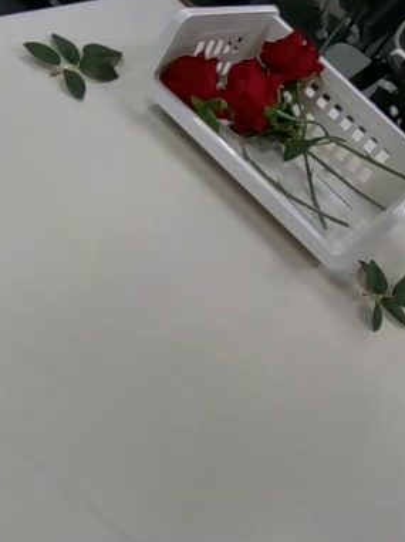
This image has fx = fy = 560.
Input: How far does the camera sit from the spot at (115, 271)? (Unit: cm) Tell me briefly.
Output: In camera coordinates, the spot at (115, 271) has a depth of 54.0 cm.
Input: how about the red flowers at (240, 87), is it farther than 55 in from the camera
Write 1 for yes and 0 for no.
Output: 0
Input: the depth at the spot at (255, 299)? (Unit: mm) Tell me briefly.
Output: The spot at (255, 299) appears at a camera distance of 607 mm.
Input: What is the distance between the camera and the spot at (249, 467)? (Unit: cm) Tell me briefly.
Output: In this image, the depth of the spot at (249, 467) is roughly 46.7 cm.
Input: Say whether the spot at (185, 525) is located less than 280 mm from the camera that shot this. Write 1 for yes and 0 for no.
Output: 0
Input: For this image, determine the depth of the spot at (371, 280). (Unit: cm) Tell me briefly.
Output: The range from the camera to the spot at (371, 280) is 73.5 cm.
